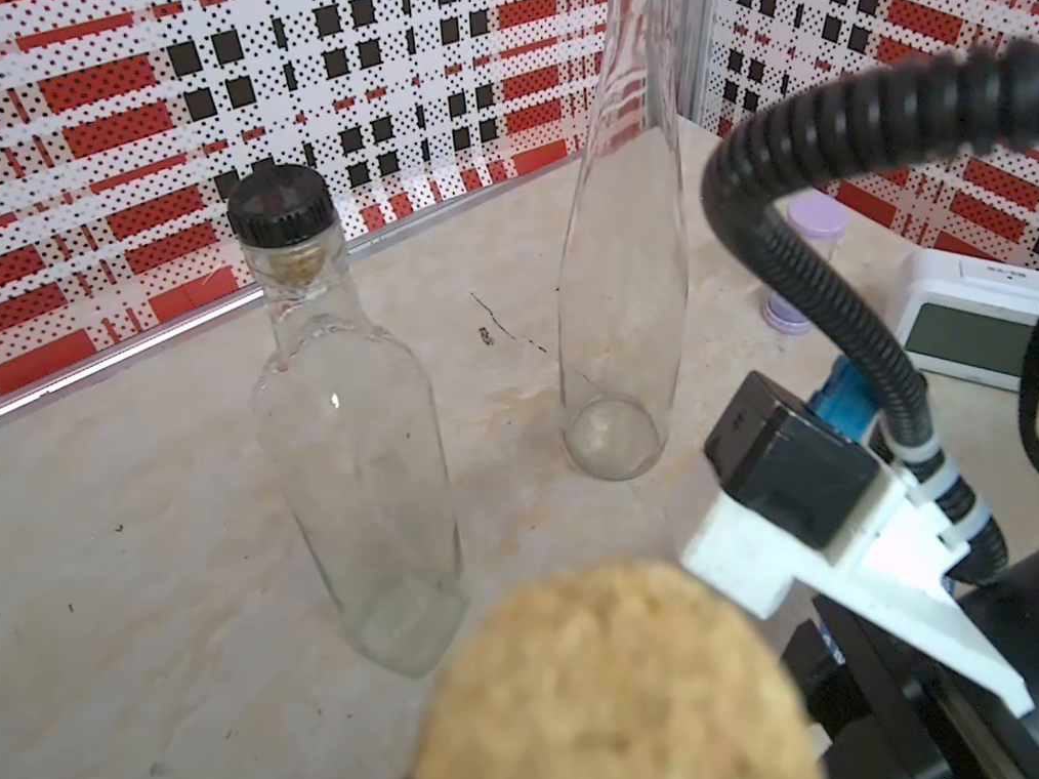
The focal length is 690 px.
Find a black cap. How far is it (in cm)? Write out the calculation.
Location: (279, 203)
Endpoints: (229, 203), (333, 203)
Span in pixels = 333 - 229 = 104 px
True span ≈ 3.0 cm
Depth = focal length · true span / span in pixels = 690 · 3.0 / 104 = 19.9 cm
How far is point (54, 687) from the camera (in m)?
0.361
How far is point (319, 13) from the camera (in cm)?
54.5
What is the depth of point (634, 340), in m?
0.383
